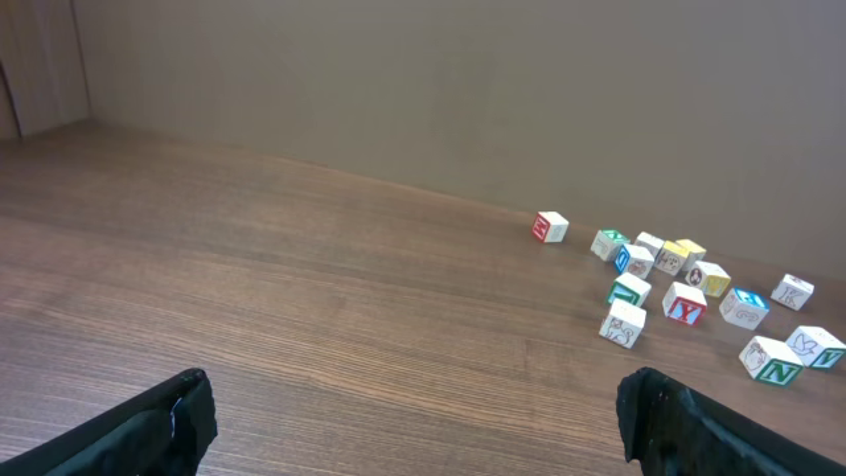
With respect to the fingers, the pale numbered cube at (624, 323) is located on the right.
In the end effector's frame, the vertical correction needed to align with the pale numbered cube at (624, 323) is 16.9 cm down.
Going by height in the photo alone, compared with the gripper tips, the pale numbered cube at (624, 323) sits higher.
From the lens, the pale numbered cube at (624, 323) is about 39.1 cm away.
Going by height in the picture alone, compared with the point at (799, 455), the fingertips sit higher.
